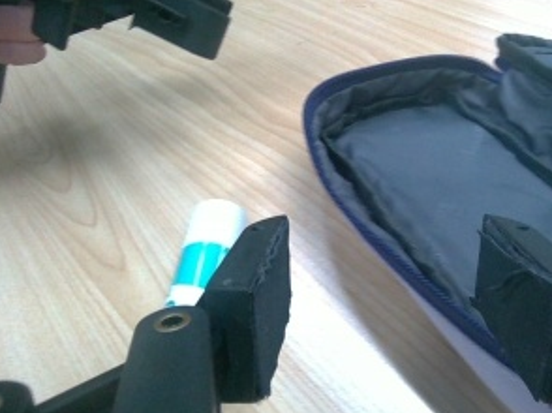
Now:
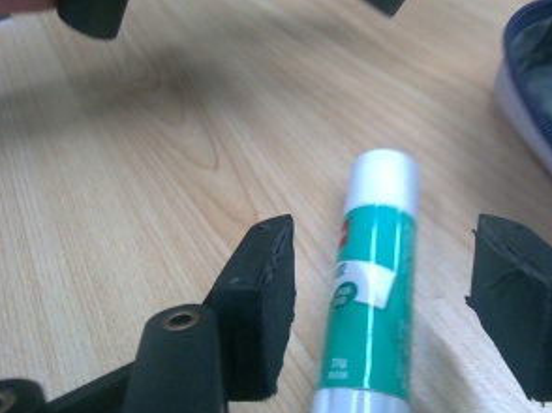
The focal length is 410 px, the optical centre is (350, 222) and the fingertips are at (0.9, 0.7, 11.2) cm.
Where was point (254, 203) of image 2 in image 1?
[123, 250]
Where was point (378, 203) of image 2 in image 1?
[206, 241]
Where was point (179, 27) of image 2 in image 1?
[70, 102]
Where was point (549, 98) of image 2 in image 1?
[358, 147]
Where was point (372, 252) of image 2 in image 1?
[196, 278]
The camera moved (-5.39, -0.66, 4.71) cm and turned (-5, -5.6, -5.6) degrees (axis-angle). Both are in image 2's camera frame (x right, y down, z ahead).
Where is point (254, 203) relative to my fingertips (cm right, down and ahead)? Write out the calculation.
Same point in image 1: (123, 250)
Lens distortion: small
Without the rotation = (123, 250) rotated by (5, 5.6, 5.6) degrees = (173, 194)
Parallax in x = 173 - 254 = -81 px
Pixels from centre = 173 - 350 = -177 px
Depth = (focal length * move right - pixels from centre * move ahead) / parallax = (410 * (-5.39) - (-177) * 4.71) / (-81) = (-2209.9 - (-833.67)) / (-81) = -1376.23 / (-81) = 17.0 cm
Right of the camera = (x - centre x) * depth / focal length = (254 - 350) * 17.0 / 410 = -4.0 cm
Down from the camera = (y - centre y) * depth / focal length = (203 - 222) * 17.0 / 410 = -0.8 cm
From the fingertips = (right, down, depth) - fingertips = (-4.0, -0.8, 17.0) - (0.9, 0.7, 11.2) = (-4.9, -1.5, 5.8) cm
Would the fingertips close on that exact spot? no
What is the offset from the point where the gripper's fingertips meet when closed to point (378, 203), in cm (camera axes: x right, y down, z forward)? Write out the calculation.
Same point in image 1: (206, 241)
Lens distortion: small
Without the rotation = (206, 241) rotated by (5, 5.6, 5.6) degrees = (250, 193)
Parallax in x = 250 - 378 = -128 px
Pixels from centre = 250 - 350 = -100 px
Depth = (focal length * move right - pixels from centre * move ahead) / parallax = (410 * (-5.39) - (-100) * 4.71) / (-128) = (-2209.9 - (-471)) / (-128) = -1738.9 / (-128) = 13.6 cm
Right of the camera = (x - centre x) * depth / focal length = (378 - 350) * 13.6 / 410 = 0.9 cm
Down from the camera = (y - centre y) * depth / focal length = (203 - 222) * 13.6 / 410 = -0.6 cm
From the fingertips = (right, down, depth) - fingertips = (0.9, -0.6, 13.6) - (0.9, 0.7, 11.2) = (0.0, -1.3, 2.4) cm
Would the fingertips close on that exact spot? no
